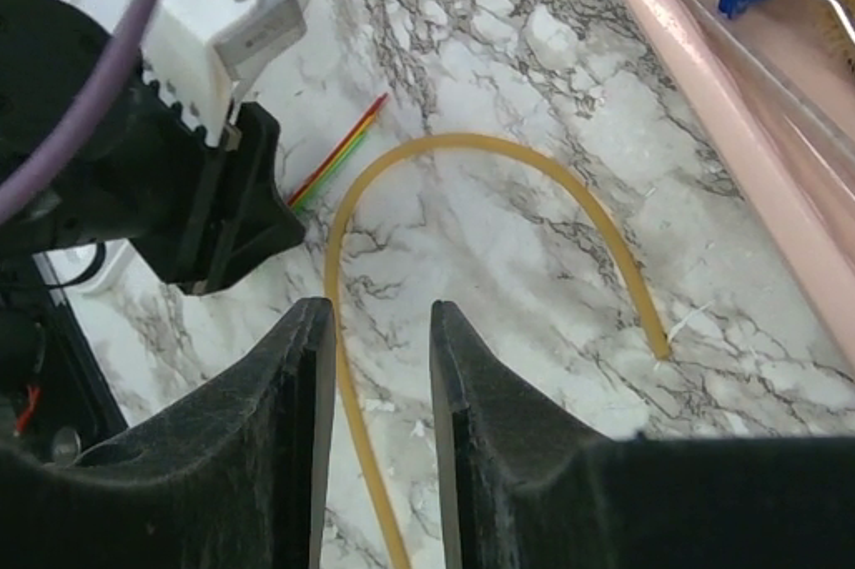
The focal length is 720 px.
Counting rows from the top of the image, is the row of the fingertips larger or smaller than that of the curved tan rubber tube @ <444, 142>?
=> Larger
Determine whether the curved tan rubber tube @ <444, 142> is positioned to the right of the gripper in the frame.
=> Yes
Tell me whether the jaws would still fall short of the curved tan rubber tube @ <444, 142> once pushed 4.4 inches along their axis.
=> Yes
